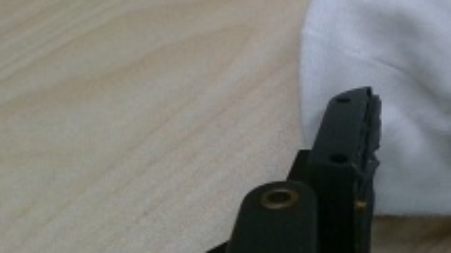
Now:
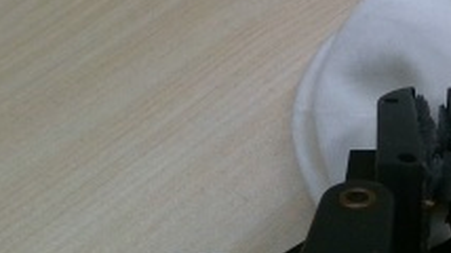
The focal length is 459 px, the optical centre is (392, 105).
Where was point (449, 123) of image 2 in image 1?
on the gripper
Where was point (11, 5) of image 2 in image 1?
[87, 175]
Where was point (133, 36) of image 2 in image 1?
hidden
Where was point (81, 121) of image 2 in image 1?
out of view
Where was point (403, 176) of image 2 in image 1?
on the gripper
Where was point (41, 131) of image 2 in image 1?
out of view
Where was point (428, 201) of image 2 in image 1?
on the gripper
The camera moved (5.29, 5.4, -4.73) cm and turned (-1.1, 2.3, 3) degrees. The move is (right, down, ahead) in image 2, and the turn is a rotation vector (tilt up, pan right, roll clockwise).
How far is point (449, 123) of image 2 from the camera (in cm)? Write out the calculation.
Match in image 1: it moves with the camera, so can't triangulate
Estimated depth ≈ 9.9 cm
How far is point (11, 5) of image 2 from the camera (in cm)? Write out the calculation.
Match in image 1: (87, 175)
Lens distortion: small
Corrected for the turn = (87, 175) rotated by (1.1, -2.3, -3) degrees = (65, 185)
Disparity in y = 185 - 5 = 180 px
Pixels from centre = 185 - 105 = 80 px
Depth = (focal length × move down - pixels from centre × move ahead) / disparity = (459 × 5.4 - 80 × (-4.73)) / 180 = (2478.6 - (-378.4)) / 180 = 2857 / 180 = 15.9 cm
